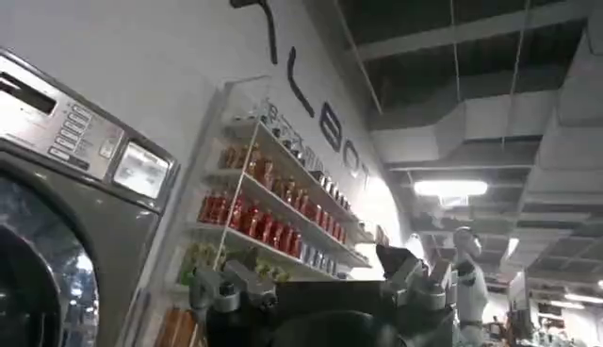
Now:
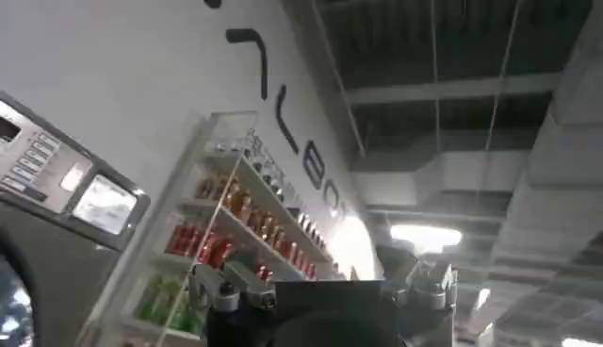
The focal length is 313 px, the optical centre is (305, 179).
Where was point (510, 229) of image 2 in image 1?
[540, 174]
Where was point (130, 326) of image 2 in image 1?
[175, 291]
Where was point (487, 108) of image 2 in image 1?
[511, 47]
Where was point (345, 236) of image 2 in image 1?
[368, 196]
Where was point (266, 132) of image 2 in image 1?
[280, 97]
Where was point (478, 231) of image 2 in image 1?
[505, 180]
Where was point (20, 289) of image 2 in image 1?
[81, 254]
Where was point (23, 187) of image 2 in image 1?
[67, 156]
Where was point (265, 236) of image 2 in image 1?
[290, 200]
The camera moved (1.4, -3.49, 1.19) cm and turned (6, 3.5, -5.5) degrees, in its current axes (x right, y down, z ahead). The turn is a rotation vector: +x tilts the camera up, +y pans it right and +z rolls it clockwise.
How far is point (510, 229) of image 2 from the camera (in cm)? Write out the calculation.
Same point in image 1: (540, 174)
Lens distortion: small
With the camera's turn undone = (540, 174) rotated by (-6, -3.5, 5.5) degrees = (511, 227)
Disparity in y = 227 - 229 = -2 px, too small to triangulate
Estimated depth ~ 517.1 cm
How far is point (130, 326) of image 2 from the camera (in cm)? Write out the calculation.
Same point in image 1: (175, 291)
Lens distortion: small
With the camera's turn undone = (175, 291) rotated by (-6, -3.5, 5.5) degrees = (133, 318)
Disparity in y = 318 - 326 = -8 px, too small to triangulate
Estimated depth ~ 145.8 cm
